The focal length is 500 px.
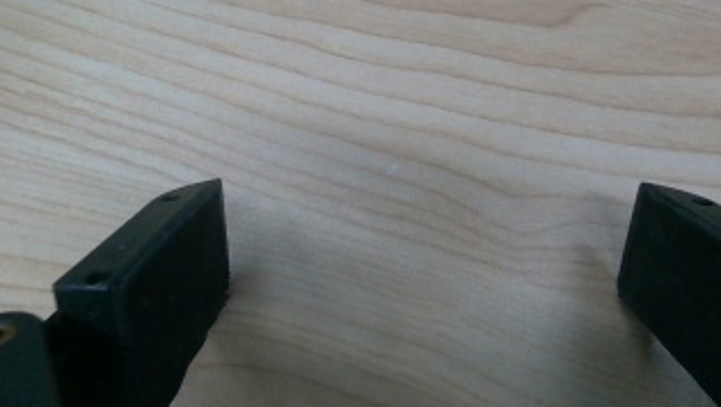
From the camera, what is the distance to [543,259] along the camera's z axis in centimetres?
10.2

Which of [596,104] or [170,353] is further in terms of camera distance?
[596,104]

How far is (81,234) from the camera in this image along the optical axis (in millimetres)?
109

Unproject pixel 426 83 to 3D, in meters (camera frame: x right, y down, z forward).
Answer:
(0.017, -0.030, 0.124)

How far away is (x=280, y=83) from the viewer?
0.125m

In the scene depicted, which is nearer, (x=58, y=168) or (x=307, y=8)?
(x=58, y=168)

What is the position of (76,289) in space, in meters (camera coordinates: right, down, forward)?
(-0.033, 0.010, 0.059)

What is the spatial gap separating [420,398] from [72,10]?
0.138m

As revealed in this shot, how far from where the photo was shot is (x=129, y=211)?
11.1cm

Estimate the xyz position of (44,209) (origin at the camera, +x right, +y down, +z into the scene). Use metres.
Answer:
(-0.070, 0.001, 0.112)

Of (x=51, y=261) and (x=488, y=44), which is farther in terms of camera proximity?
(x=488, y=44)

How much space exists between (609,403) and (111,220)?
0.352ft

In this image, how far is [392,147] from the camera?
0.116m

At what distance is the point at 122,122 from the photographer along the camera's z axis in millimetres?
122

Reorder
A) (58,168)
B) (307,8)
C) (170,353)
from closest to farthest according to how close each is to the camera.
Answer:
(170,353)
(58,168)
(307,8)

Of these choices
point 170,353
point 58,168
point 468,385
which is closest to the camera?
point 170,353

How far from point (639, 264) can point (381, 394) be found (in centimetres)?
5.1

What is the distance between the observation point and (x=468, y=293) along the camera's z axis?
0.100 meters

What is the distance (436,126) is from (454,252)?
32mm

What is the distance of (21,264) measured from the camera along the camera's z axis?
10.7cm

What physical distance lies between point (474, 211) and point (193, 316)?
6.1 cm

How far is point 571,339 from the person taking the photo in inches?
3.75
